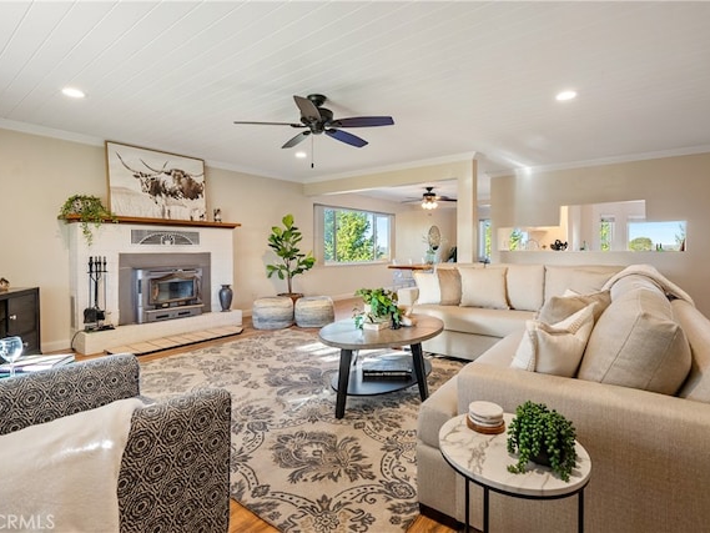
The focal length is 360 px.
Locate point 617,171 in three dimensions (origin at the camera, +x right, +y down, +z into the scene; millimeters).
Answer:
(3840, -1388, 5171)

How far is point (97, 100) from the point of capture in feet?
11.0

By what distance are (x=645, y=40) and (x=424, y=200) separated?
17.9 ft

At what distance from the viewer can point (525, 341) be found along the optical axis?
5.19 ft

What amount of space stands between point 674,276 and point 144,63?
21.6 ft

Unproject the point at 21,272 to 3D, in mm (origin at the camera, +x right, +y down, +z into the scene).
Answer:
(-3714, 70, 4073)

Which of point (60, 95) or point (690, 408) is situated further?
point (60, 95)

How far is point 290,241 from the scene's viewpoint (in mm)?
6364

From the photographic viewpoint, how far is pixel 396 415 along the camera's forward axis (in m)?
2.56

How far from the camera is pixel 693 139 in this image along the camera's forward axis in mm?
4286

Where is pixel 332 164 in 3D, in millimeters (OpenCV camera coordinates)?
(-362, -1669, 5852)

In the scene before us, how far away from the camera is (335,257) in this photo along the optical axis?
8.27 meters

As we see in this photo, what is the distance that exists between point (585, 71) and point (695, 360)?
2315 mm

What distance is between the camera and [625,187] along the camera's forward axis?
5122 millimetres

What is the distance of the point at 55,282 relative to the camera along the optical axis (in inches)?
170

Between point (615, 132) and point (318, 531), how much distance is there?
4.85 m

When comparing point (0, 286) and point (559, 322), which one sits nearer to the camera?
point (559, 322)

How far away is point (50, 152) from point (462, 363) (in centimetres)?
523

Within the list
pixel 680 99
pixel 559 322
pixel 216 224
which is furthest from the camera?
pixel 216 224

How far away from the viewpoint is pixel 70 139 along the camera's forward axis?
14.3 feet

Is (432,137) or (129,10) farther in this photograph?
(432,137)

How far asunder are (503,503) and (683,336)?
0.91m

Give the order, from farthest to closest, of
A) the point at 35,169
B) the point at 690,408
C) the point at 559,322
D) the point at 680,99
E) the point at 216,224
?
the point at 216,224, the point at 35,169, the point at 680,99, the point at 559,322, the point at 690,408
